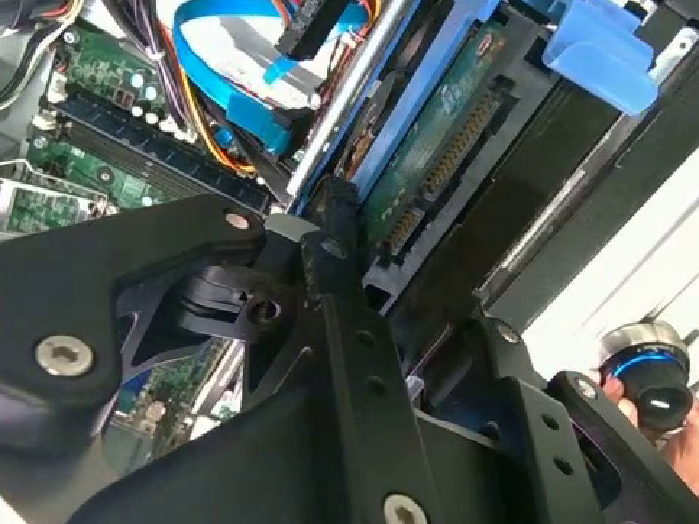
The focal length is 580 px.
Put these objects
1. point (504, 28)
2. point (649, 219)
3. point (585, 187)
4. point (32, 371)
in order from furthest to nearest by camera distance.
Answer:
point (649, 219) > point (585, 187) > point (504, 28) > point (32, 371)

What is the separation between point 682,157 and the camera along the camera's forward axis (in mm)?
182

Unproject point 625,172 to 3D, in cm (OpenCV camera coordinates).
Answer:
(9.0, -2.9, 18.6)

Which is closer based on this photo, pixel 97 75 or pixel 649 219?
pixel 97 75

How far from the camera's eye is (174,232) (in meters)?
0.097

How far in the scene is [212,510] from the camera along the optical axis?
6.1cm

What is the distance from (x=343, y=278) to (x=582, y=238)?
0.122m

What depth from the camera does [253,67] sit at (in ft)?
1.128

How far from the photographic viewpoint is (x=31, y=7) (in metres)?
0.257

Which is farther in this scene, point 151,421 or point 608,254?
point 151,421

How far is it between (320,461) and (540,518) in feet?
0.095

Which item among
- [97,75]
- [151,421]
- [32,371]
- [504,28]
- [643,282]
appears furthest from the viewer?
[151,421]

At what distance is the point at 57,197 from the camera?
1.235 ft

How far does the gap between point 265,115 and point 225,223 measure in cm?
6.9

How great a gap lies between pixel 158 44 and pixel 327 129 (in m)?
0.115

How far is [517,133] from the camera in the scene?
11.2 centimetres

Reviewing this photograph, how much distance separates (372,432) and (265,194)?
0.972ft

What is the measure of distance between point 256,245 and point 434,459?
0.050 meters

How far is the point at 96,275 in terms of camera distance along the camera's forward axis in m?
0.079

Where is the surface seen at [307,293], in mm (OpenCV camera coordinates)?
(-7, 6, 103)

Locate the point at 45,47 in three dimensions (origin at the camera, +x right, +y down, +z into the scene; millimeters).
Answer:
(-171, -121, 321)

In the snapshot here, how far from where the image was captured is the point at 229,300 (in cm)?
10.4

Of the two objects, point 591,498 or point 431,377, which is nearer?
point 591,498
